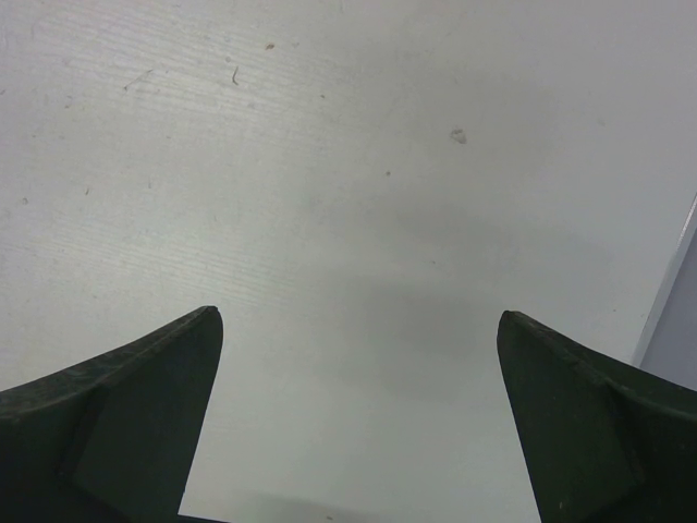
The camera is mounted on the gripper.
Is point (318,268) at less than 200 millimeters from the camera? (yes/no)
no

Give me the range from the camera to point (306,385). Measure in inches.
~13.4 inches

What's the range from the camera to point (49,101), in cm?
~29.1 centimeters

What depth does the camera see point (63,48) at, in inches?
~11.2 inches

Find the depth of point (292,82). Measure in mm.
~297 millimeters

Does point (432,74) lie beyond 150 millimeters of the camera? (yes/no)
yes

